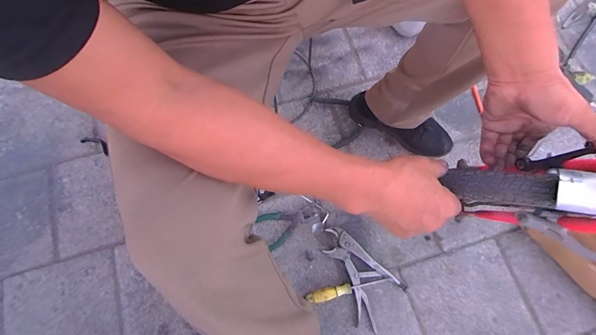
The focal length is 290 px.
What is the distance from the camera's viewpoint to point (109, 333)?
62.6cm

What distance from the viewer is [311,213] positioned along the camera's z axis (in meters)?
0.72

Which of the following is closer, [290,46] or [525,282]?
[290,46]

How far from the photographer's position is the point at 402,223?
1.105 feet

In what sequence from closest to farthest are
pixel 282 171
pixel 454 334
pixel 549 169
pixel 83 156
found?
pixel 282 171 → pixel 549 169 → pixel 454 334 → pixel 83 156

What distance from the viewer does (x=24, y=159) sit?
2.461 feet

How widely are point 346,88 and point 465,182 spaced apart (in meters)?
0.52

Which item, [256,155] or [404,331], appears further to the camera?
[404,331]

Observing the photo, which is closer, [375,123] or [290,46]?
[290,46]

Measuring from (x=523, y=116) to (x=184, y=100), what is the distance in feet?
1.42

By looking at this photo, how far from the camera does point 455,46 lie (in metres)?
0.48

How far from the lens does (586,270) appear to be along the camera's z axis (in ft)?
2.04

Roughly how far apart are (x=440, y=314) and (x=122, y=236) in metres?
0.76

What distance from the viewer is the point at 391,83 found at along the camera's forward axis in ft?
2.12

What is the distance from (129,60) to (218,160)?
10.2 cm

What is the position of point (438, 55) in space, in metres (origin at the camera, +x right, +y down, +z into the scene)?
(0.248, -0.197, 0.516)

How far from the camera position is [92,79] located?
0.656ft

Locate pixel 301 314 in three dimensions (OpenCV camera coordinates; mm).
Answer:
(6, 257, 513)

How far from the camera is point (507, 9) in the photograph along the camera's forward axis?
0.31 m

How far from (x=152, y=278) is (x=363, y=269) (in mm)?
512

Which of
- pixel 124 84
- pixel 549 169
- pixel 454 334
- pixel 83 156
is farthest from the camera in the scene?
pixel 83 156

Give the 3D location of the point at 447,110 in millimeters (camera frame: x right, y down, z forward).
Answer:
(415, -159, 816)

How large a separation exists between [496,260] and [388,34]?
0.68 metres
